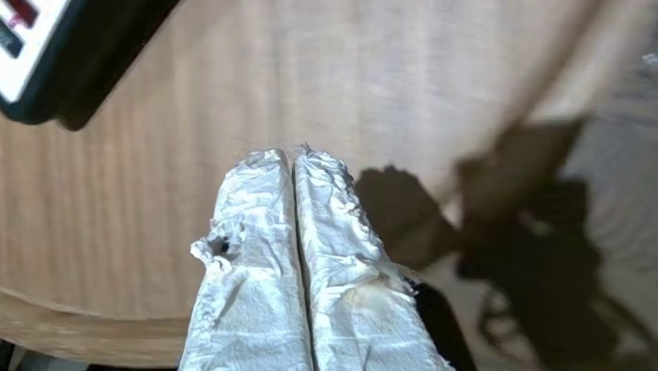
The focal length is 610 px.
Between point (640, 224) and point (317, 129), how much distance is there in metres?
0.647

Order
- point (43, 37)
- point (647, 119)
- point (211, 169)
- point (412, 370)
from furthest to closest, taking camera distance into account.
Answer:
point (647, 119), point (211, 169), point (43, 37), point (412, 370)

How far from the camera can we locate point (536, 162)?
18.2 cm

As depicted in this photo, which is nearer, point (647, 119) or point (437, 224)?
point (437, 224)

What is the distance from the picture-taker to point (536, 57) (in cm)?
18.5

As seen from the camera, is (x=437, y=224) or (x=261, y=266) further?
(x=437, y=224)

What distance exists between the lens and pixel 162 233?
22.2 cm

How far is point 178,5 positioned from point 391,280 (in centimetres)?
15.8

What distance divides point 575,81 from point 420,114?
43mm

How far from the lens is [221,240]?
95 mm

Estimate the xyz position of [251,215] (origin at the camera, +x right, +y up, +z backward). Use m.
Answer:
(-0.013, -0.005, -0.100)

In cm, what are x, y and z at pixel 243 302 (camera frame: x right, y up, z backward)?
(-1.2, -1.7, -8.4)

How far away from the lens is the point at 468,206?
0.617 feet

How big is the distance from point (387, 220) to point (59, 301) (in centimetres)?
14.1

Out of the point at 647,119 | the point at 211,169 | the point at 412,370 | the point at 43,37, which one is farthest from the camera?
the point at 647,119

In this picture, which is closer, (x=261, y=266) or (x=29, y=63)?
(x=261, y=266)

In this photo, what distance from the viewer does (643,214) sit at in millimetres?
737

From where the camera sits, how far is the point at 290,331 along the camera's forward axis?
0.265 feet

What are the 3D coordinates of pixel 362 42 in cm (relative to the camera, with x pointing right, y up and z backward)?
(1.0, 4.5, -19.8)

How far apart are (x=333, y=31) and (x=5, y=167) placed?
0.493 ft

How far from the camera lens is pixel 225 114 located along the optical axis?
212 millimetres

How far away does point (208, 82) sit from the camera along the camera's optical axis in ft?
0.697
